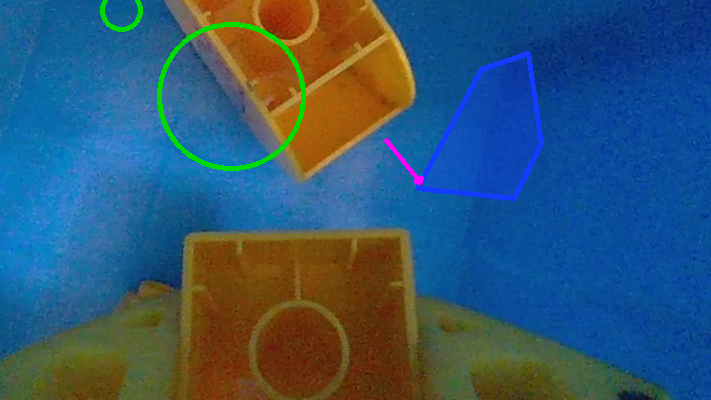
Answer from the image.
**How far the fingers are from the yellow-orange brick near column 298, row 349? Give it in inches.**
0.5 inches

